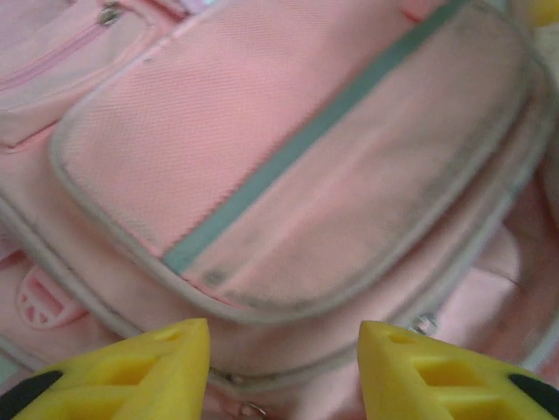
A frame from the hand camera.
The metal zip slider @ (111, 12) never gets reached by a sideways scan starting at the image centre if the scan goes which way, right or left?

Right

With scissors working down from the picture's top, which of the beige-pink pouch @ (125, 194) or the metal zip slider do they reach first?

The metal zip slider

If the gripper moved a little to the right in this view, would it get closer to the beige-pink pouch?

No

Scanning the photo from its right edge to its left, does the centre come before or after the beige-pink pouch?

Before

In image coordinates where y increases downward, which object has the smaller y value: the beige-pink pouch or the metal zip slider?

The metal zip slider

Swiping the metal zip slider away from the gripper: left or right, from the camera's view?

Left

